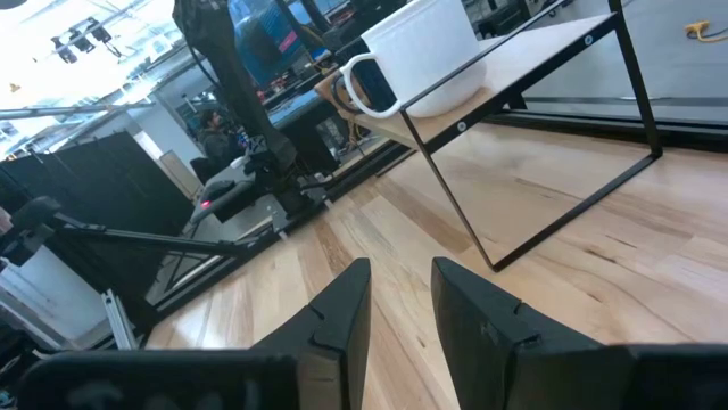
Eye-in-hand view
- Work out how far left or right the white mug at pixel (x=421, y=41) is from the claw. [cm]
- right by 3.4 cm
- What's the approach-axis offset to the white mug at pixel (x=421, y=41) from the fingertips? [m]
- 0.222 m
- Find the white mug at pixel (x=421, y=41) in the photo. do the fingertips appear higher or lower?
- lower
